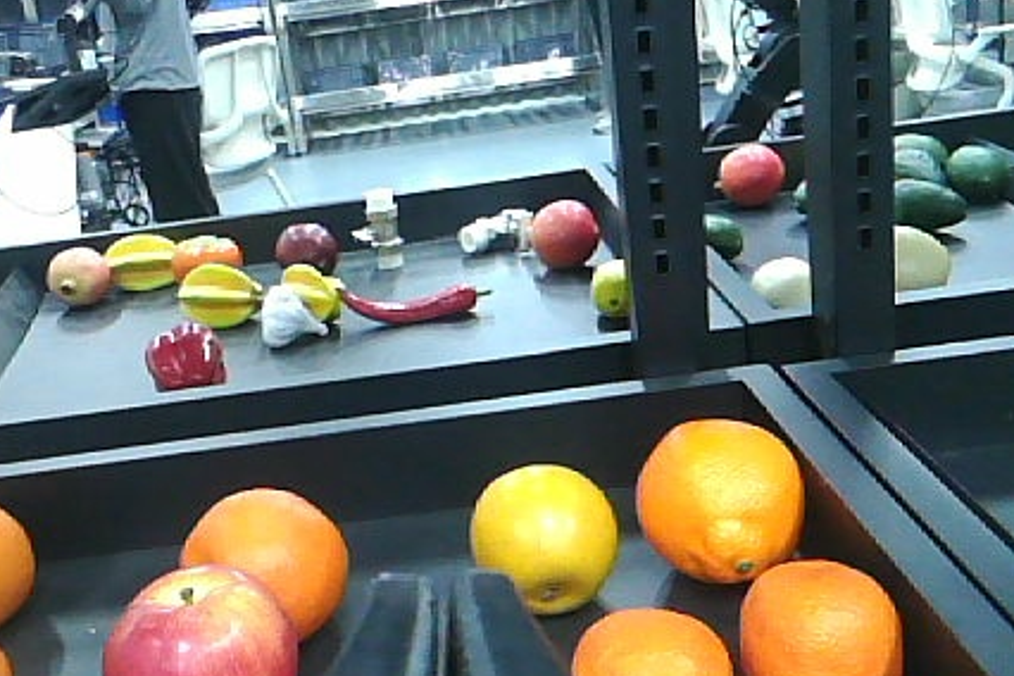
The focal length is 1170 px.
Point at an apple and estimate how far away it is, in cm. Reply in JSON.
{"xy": [203, 653], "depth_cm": 56.0}
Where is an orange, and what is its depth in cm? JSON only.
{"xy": [653, 667], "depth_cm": 51.9}
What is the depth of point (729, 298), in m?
0.97
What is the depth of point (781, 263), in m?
1.01
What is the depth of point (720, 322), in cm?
92.5
